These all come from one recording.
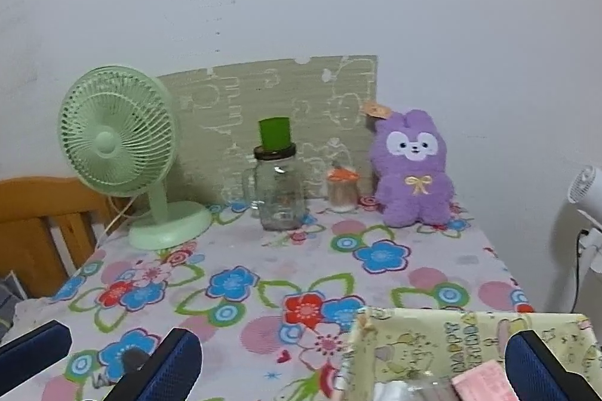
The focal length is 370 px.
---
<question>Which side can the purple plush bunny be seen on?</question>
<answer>Right</answer>
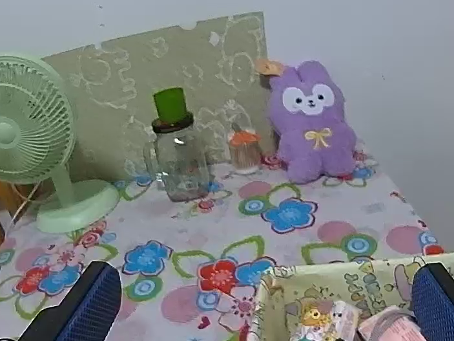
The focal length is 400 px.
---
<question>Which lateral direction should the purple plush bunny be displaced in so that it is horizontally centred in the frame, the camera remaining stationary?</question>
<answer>Left</answer>
